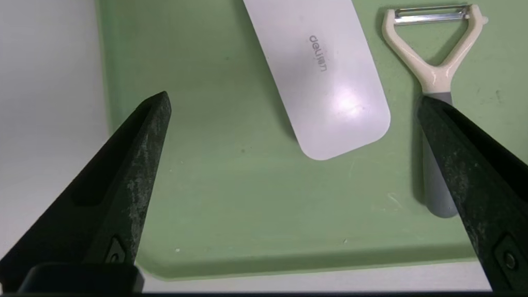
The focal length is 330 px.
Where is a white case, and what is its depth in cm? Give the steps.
Pixel: (299, 4)
Edge pixels: (269, 69), (363, 33)
Size in pixels = √((363 − 269)² + (69 − 33)²) = 101 px
Actual size ≈ 6.1 cm
Distance from the camera = focal length × actual size / size in pixels = 330 × 6.1 / 101 = 19.9 cm
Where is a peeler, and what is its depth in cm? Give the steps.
Pixel: (434, 75)
Edge pixels: (384, 20), (464, 56)
Size in pixels = √((464 − 384)² + (56 − 20)²) = 88 px
Actual size ≈ 5.9 cm
Distance from the camera = focal length × actual size / size in pixels = 330 × 5.9 / 88 = 22.1 cm
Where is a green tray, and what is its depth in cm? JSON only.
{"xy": [261, 211], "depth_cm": 24.1}
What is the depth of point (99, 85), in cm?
23.7
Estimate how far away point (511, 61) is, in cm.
23.3
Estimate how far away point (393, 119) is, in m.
0.24
